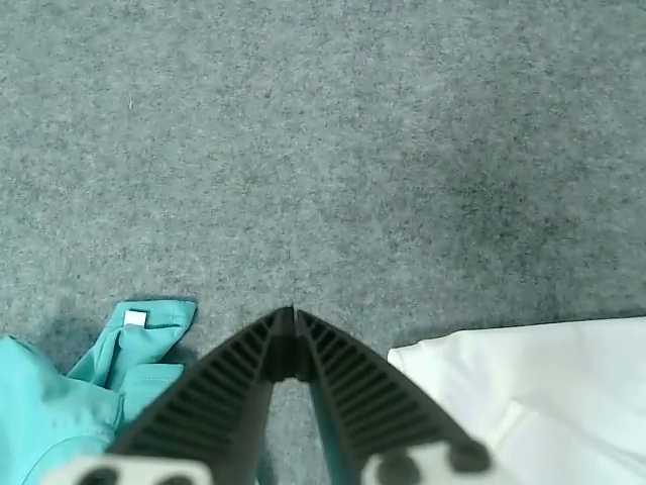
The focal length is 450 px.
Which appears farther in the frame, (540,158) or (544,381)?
(540,158)

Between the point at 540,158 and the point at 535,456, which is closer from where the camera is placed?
the point at 535,456

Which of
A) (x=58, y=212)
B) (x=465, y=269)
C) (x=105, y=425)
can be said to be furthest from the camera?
(x=58, y=212)

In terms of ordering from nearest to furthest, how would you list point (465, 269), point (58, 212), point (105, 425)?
point (105, 425) → point (465, 269) → point (58, 212)

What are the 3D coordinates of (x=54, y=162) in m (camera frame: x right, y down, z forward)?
(-0.203, -0.062, 0.348)

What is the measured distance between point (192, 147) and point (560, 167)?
257 mm

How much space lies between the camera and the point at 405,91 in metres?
0.324

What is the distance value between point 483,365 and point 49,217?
0.320 metres

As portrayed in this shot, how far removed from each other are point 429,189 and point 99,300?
24.4cm

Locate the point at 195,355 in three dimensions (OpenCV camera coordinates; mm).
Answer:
(-85, 76, 310)

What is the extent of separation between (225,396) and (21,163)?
0.345 meters

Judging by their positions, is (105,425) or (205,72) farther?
(205,72)

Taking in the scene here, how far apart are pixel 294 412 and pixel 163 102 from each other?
0.800ft

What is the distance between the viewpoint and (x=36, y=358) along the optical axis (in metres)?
0.278

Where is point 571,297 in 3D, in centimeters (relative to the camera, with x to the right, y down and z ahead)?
(15.8, 3.4, 28.8)

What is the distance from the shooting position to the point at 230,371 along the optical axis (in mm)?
103

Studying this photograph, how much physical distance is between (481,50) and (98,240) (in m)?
0.307

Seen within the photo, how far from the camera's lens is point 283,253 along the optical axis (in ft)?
1.034

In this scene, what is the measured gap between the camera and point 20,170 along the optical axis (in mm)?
350

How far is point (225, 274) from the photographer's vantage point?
318 mm

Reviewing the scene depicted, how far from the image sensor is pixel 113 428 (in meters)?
0.266

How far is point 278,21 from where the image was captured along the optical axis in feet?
1.131

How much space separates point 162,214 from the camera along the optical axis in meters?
0.331
